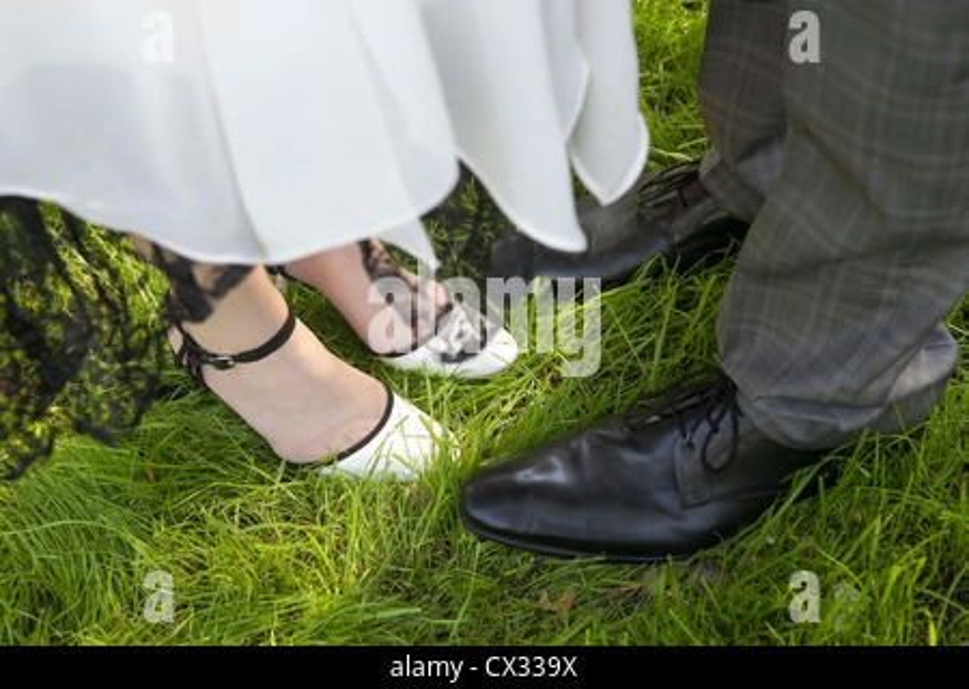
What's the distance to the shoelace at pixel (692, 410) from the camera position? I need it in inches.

34.9 in.

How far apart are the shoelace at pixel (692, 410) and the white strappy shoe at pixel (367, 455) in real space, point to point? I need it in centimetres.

22.5 cm.

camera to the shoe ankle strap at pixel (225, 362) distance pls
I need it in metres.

0.888 m.

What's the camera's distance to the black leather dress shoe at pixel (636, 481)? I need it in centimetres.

88.8 cm.

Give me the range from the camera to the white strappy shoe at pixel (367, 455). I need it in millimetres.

932 mm.

